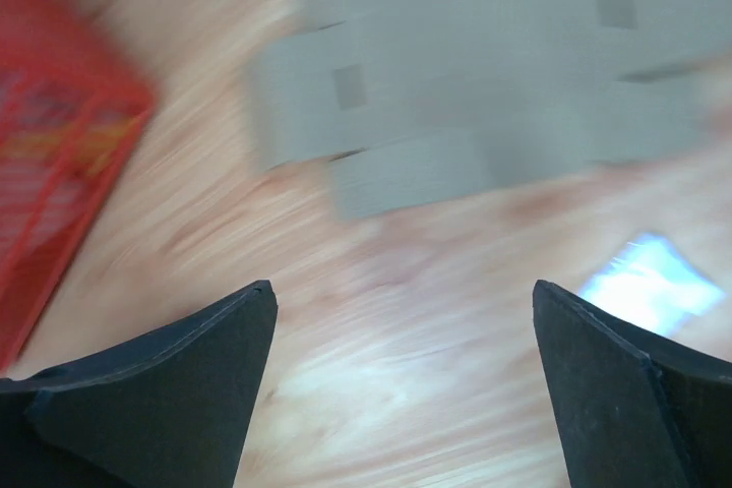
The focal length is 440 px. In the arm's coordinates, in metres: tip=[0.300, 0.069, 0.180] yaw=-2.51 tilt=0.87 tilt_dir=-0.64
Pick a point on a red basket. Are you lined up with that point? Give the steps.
Red basket: at (64, 99)
Going straight down, the gripper lands at: (476, 252)
Gap right in the image ≈ -0.270 m
Gap up in the image ≈ 0.108 m
Image right, in the arm's axes = (cos(yaw), sin(yaw)) = (cos(-2.51), sin(-2.51)) = (-0.807, -0.590)
Image up, in the arm's axes = (-sin(yaw), cos(yaw)) = (0.590, -0.807)
Move = gap right × image right + gap up × image up = -0.270 × (-0.807, -0.590) + 0.108 × (0.590, -0.807) = (0.282, 0.072) m
New position = tip + move = (0.300, 0.069) + (0.282, 0.072) = (0.582, 0.141) m
Distance to move = √(0.282² + 0.072²) = 0.291 m
Lined up (within 0.02 m)? 0.291 ≥ 0.02, so no
